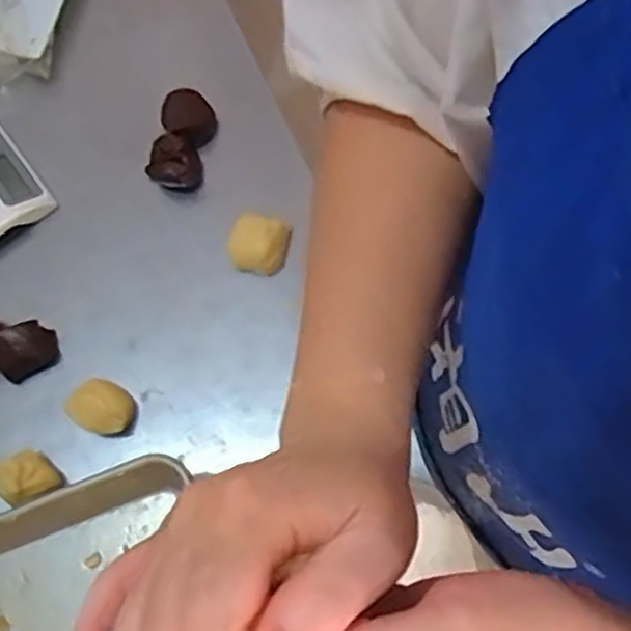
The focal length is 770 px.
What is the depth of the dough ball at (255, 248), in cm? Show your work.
Opposite edges: (227, 244), (291, 244)
Real span ≈ 5.5 cm
Span in the image = 291 - 227 = 64 px
Distance from the camera = focal length * real span / span in the image = 770 * 5.5 / 64 = 66.2 cm
